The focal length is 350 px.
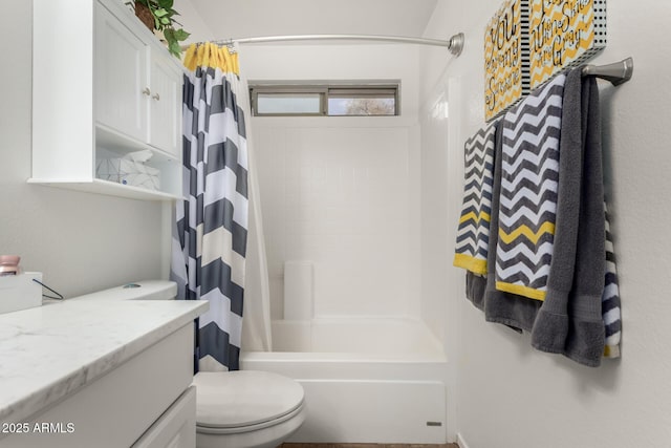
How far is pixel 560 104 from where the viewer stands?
778mm

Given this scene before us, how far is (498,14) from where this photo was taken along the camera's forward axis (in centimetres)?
125

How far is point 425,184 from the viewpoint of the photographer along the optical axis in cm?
239

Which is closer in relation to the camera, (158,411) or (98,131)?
(158,411)

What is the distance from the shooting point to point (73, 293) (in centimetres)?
119

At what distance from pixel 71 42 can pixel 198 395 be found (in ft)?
3.95

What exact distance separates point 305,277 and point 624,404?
2.03 metres

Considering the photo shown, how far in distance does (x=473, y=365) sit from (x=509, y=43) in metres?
1.26

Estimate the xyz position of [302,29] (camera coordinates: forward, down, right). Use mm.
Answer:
(2438, -1345, -229)

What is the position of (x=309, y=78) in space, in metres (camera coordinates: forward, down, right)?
(2.71, -1.12, -0.20)

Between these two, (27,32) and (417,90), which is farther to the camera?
(417,90)

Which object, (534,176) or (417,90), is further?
(417,90)

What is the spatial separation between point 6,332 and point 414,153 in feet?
7.87

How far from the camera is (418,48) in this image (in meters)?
2.65

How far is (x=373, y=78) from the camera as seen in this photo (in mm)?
2701

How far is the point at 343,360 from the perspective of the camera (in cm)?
171

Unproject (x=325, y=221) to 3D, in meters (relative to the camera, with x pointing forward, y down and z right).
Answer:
(2.66, -0.02, -0.08)

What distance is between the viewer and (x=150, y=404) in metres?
0.70

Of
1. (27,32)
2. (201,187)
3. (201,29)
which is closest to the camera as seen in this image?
(27,32)

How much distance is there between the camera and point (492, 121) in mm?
1340

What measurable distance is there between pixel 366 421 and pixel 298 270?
3.76 ft

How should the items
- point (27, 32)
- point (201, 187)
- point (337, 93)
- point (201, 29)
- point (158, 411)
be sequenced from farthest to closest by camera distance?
point (337, 93) > point (201, 29) > point (201, 187) > point (27, 32) > point (158, 411)

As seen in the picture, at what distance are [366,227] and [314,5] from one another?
1497 millimetres
